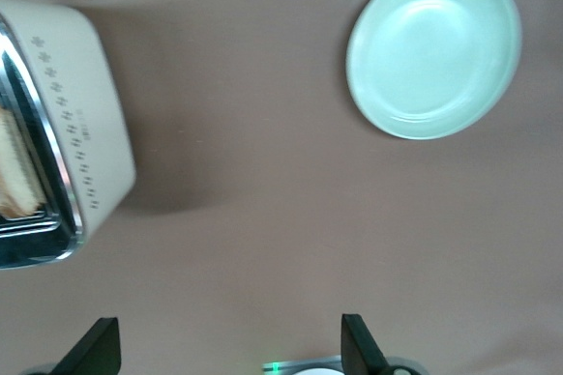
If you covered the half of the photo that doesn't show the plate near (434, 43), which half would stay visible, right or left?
right
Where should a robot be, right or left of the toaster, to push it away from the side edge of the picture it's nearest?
left
